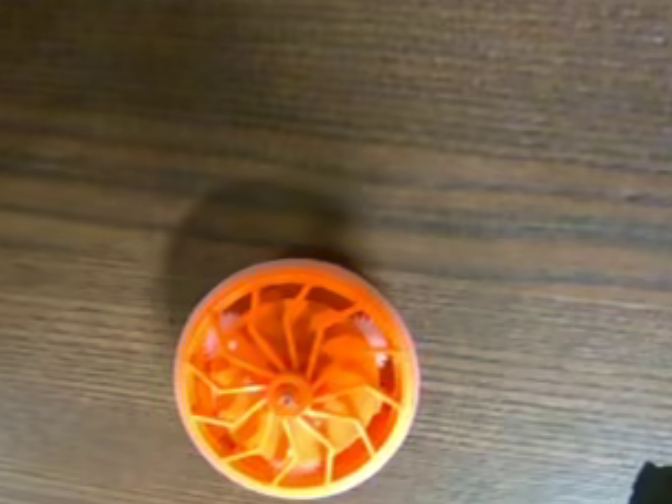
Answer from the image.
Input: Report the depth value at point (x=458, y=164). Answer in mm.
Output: Approx. 174 millimeters
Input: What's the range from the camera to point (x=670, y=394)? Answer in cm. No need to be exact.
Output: Approx. 18 centimeters
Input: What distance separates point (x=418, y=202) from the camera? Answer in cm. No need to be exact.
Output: Approx. 17 centimeters
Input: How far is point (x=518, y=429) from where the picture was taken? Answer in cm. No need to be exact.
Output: Approx. 18 centimeters
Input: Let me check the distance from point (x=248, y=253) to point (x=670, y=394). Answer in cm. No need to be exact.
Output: Approx. 10 centimeters
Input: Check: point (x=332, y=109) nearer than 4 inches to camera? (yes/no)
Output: No
